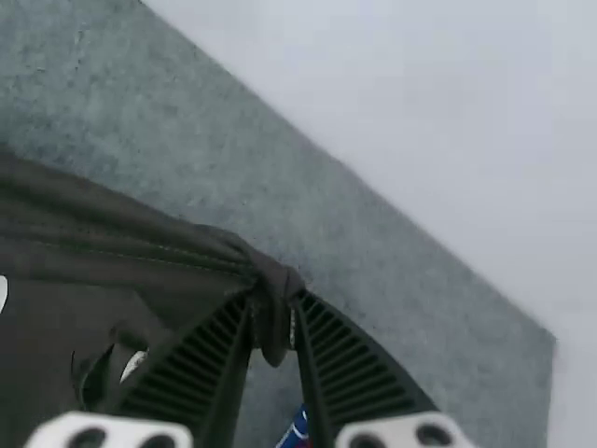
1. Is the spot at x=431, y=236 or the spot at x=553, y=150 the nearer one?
the spot at x=553, y=150
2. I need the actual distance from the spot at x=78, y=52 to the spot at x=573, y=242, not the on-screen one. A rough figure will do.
about 56 cm
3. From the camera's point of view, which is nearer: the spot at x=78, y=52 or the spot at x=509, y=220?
the spot at x=78, y=52
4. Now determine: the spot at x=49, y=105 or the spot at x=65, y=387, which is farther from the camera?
the spot at x=49, y=105
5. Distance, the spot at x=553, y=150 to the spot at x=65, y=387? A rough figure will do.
about 45 cm
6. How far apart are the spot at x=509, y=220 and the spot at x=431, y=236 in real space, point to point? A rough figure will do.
about 10 cm
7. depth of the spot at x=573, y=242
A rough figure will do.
about 49 cm
